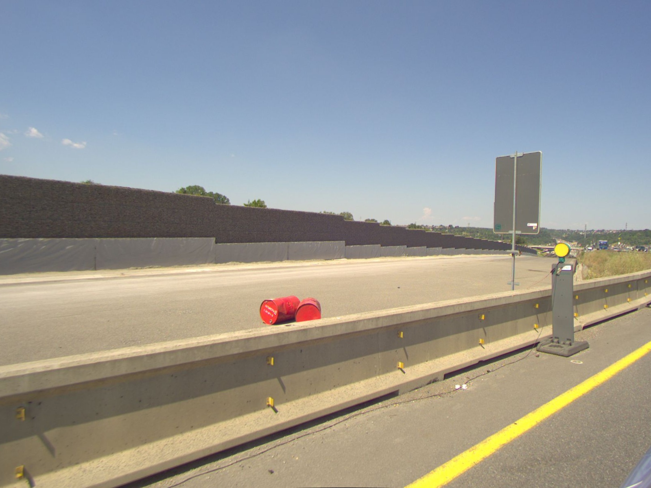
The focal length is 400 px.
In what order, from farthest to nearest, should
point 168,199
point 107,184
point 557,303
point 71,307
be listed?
point 168,199
point 107,184
point 71,307
point 557,303

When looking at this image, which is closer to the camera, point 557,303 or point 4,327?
point 557,303

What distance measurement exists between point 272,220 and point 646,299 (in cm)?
3119

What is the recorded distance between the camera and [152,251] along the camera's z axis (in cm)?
2727

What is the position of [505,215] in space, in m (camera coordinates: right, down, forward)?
(4.84, -0.74, 10.60)

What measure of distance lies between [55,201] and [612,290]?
25.3 metres

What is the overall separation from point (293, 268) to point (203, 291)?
1340 centimetres

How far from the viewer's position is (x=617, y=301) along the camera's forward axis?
318 inches

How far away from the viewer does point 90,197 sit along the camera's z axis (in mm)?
24062

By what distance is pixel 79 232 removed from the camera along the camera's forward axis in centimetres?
2370

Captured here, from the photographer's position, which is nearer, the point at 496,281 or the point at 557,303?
the point at 557,303

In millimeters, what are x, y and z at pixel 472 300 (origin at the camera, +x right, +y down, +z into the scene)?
(5234, 1936, 14110)

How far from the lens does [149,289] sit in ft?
50.1

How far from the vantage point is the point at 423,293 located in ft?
52.1

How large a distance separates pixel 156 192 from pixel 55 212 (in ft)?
20.3

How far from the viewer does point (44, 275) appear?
62.5ft

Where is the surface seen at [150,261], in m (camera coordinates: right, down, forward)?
(-11.44, 1.12, 27.09)

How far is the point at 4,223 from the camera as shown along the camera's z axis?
817 inches

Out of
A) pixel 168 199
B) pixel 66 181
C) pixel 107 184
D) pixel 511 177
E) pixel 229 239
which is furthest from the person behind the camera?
pixel 229 239

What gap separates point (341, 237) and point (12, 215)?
32343mm

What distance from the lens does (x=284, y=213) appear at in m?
39.0

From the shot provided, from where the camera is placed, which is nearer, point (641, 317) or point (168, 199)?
point (641, 317)

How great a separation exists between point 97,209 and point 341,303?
18.5 metres
